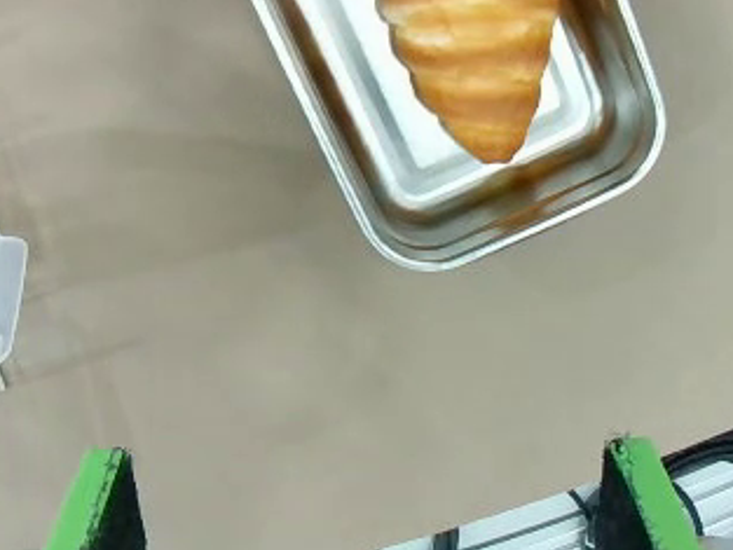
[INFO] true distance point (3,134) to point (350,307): 18 cm
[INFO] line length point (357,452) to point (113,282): 15 cm
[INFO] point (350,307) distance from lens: 39 cm
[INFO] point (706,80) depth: 36 cm
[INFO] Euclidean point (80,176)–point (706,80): 29 cm
